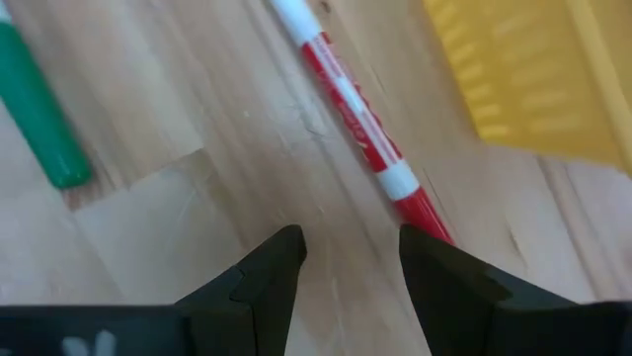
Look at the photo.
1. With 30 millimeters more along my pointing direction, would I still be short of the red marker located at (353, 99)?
no
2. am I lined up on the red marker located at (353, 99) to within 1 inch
no
